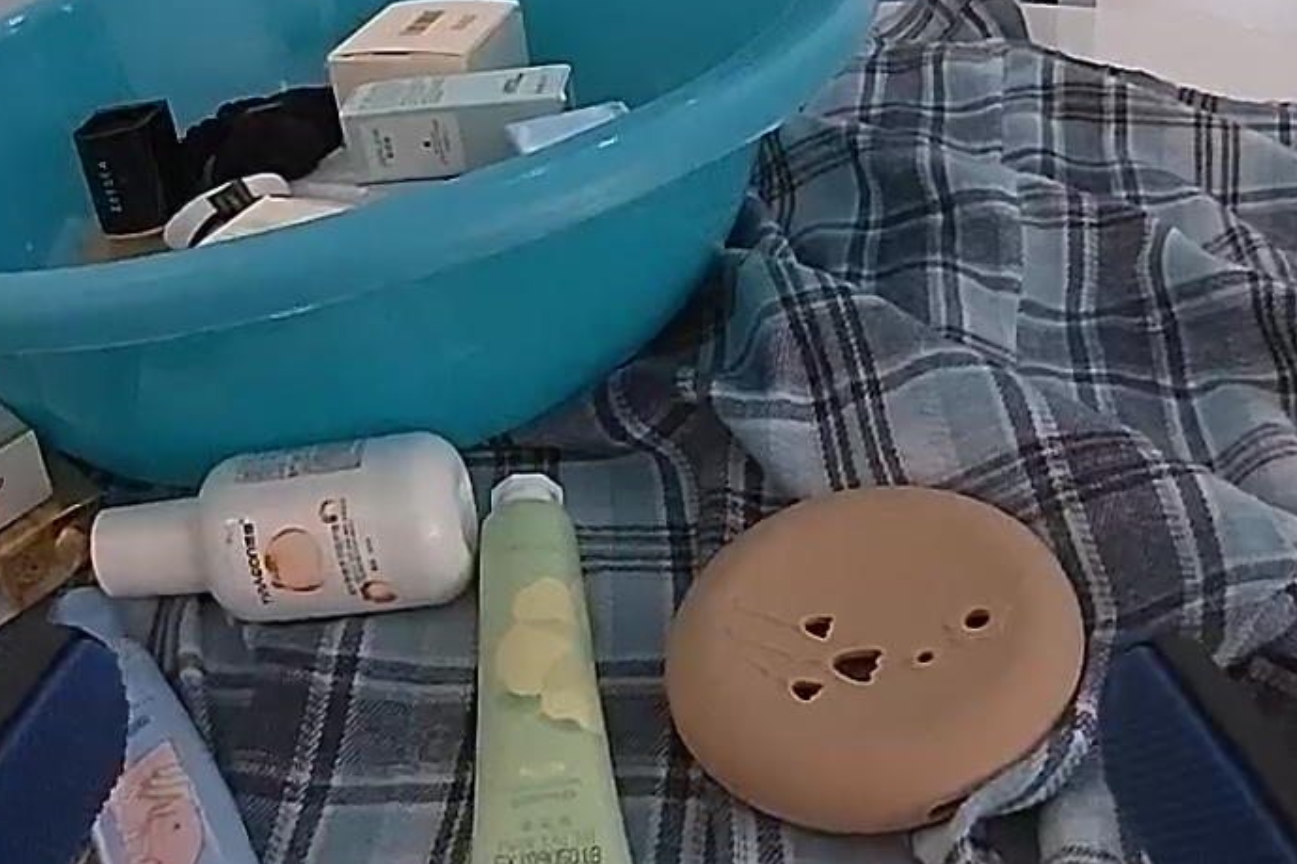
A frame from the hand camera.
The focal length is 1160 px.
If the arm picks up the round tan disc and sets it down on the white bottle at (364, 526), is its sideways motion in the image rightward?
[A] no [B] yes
A
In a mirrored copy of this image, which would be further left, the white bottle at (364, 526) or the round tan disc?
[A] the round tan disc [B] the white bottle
A
